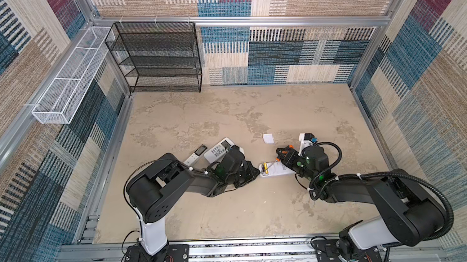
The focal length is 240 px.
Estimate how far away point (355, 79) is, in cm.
124.3
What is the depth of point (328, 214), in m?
0.834
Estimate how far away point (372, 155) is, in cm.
99.7
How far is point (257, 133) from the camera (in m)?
1.055
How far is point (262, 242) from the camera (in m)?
0.786
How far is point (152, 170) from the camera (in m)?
0.521
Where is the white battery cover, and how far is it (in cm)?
(268, 138), 104.1 cm
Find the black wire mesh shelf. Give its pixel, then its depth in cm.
(156, 56), 112.5 cm
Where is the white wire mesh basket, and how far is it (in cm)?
(66, 87), 75.5 cm
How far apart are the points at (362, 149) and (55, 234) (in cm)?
116.9
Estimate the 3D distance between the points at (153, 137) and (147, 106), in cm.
18.9
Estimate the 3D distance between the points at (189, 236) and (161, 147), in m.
0.379
